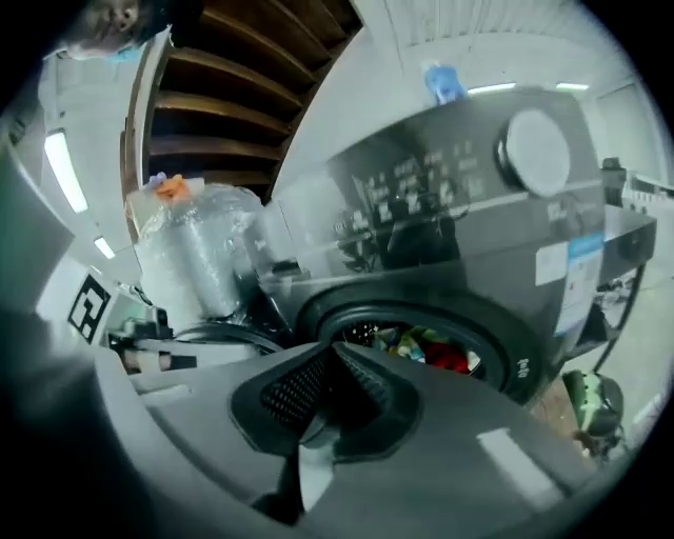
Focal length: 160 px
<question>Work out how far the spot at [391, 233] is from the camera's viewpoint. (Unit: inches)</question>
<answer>Roughly 5.7 in from the viewpoint.</answer>
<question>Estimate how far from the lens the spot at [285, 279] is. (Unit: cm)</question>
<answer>Its depth is about 27.2 cm.</answer>
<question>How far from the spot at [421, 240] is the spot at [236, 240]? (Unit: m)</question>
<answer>Somewhere around 0.509 m.</answer>
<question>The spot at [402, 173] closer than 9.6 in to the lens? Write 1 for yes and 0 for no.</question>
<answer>1</answer>
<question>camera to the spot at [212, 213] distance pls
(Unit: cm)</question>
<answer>Close to 39.9 cm.</answer>
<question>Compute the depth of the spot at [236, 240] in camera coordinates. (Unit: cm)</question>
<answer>Around 45.5 cm.</answer>
